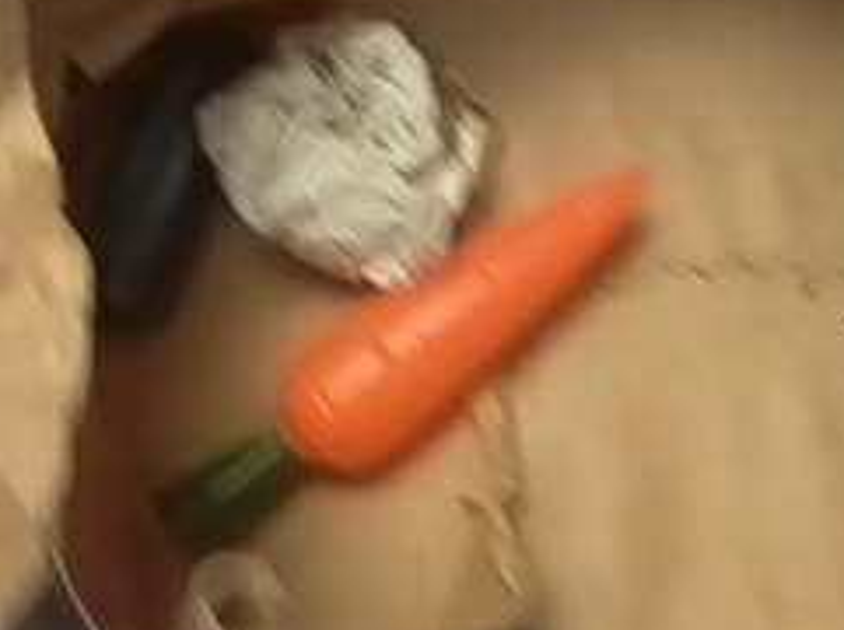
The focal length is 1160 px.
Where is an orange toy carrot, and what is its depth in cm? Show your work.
Position in the image: (397, 362)
Endpoints: (186, 540), (632, 168)
Apparent span = √((632 - 186)² + (540 - 168)²) = 581 px
Actual span ≈ 13.3 cm
Distance = focal length · actual span / apparent span = 1160 · 13.3 / 581 = 26.6 cm
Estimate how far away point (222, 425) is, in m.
0.274
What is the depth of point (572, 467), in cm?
27.1
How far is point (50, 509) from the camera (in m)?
0.157
